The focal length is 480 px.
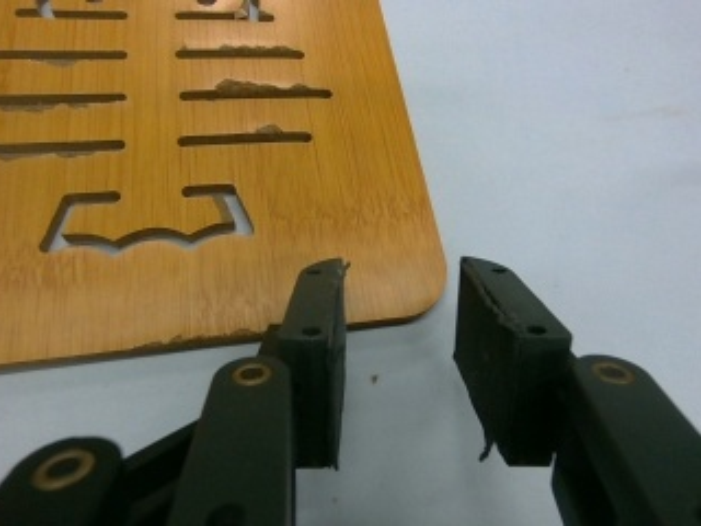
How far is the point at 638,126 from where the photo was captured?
0.156 metres

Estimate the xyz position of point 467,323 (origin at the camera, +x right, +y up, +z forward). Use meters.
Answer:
(0.022, -0.011, 0.090)

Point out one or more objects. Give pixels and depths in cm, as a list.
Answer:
- mat [152,176]: 12.0 cm

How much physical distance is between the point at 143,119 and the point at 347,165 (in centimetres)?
5.5

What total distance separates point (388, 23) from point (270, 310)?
0.353 ft

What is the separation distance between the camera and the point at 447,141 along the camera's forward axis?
5.58 inches

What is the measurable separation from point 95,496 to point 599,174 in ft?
0.496

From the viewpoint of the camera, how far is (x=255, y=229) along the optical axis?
4.65 inches

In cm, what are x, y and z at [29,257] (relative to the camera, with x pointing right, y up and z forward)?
(-7.2, 0.1, 10.8)

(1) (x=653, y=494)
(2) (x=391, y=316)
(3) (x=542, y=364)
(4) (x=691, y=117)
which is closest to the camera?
(1) (x=653, y=494)

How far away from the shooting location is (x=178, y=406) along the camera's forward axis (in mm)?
103

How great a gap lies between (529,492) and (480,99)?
11.3 centimetres

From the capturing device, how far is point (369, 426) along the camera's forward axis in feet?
0.349

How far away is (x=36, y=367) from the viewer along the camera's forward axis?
0.102 meters

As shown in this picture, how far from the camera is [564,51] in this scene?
0.166 m

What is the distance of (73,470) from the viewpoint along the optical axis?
51mm

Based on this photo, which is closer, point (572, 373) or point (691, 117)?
point (572, 373)

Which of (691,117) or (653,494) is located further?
(691,117)
